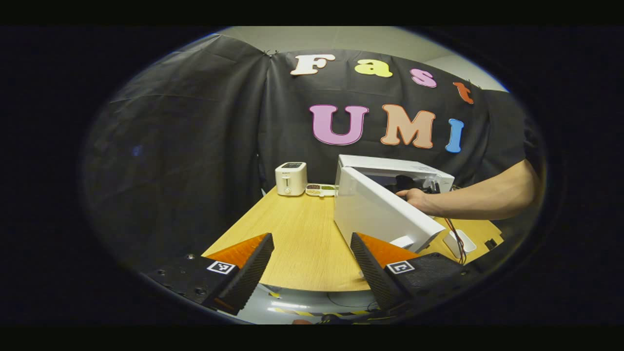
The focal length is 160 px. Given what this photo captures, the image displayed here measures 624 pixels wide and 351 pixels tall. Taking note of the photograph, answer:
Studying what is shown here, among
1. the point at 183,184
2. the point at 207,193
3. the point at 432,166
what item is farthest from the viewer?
the point at 432,166

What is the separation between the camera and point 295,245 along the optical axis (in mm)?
390

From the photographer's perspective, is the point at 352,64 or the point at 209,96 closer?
the point at 209,96

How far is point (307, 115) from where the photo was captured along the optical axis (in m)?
0.768

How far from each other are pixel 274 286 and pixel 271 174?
2.431ft

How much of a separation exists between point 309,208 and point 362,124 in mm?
546

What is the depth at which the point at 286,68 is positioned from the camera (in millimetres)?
670

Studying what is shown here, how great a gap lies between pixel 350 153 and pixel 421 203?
60.5 centimetres

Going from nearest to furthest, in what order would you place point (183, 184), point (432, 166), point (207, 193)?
point (183, 184), point (207, 193), point (432, 166)

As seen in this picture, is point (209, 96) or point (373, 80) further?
point (373, 80)

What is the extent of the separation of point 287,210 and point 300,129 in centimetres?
48.7

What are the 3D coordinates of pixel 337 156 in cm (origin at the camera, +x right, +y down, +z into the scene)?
(13.8, -13.6, 82.8)

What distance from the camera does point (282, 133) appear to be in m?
0.812

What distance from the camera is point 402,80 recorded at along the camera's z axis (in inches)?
23.45

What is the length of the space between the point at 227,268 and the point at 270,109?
87.3 centimetres

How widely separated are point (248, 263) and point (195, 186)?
2.073ft

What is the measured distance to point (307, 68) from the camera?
653mm

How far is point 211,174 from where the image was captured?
23.62 inches

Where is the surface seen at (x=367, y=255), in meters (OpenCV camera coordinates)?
(0.043, 0.067, 0.101)

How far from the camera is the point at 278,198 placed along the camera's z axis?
706 mm

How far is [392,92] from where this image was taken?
25.19 inches

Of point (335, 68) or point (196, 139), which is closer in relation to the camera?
point (196, 139)

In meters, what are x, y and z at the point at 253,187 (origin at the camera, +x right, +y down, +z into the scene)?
(-0.352, 0.063, 0.890)
